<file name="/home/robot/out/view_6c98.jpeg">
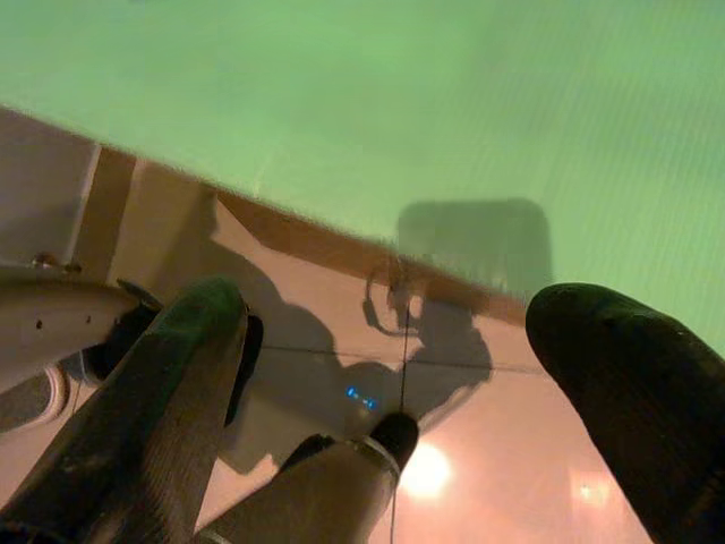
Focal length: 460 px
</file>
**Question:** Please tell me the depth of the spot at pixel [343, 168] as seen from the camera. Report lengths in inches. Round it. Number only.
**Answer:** 6

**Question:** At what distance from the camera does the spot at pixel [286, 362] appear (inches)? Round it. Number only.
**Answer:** 27

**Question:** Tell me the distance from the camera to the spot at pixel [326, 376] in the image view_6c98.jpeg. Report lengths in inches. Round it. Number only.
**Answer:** 26

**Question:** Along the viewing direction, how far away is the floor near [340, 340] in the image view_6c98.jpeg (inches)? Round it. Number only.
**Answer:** 26

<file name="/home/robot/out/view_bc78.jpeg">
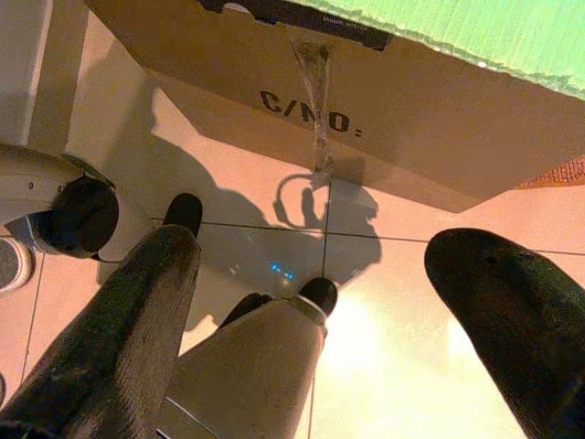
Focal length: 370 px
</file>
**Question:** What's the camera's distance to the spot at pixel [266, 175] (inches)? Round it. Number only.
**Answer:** 24

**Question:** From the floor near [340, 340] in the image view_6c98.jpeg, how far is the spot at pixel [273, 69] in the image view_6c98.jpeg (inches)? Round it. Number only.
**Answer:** 21

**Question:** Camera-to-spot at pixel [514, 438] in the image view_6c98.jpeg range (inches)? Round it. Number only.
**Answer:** 23

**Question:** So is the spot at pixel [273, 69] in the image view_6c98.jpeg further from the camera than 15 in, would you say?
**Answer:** No.

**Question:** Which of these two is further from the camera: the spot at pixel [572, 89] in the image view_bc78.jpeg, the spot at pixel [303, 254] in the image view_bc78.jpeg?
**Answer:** spot at pixel [303, 254] in the image view_bc78.jpeg

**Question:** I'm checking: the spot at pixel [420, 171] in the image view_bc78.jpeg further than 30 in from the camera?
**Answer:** No.

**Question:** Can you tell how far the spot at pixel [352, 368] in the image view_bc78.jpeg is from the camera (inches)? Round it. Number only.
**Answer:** 23

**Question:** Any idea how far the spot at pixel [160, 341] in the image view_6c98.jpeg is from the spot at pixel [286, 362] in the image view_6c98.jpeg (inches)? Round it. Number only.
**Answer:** 25

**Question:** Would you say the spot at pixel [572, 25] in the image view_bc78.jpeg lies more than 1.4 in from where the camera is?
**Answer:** Yes.

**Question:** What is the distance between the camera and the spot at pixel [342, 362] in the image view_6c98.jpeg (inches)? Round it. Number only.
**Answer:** 26

